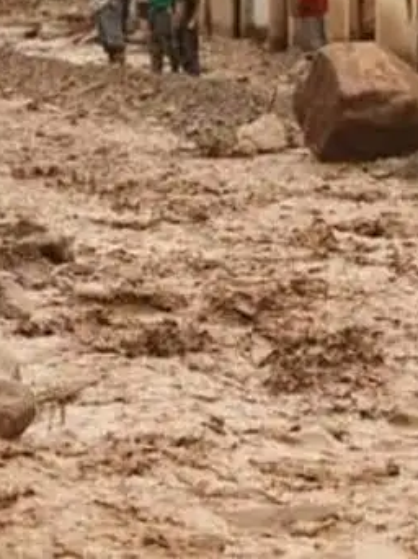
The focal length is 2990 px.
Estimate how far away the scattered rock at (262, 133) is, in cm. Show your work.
Edge pixels: (235, 134), (289, 134)
Actual size ≈ 33.6 cm
Size in pixels = 289 − 235 = 54 px
Depth = focal length × actual size / size in pixels = 2990 × 33.6 / 54 = 1860.4 cm
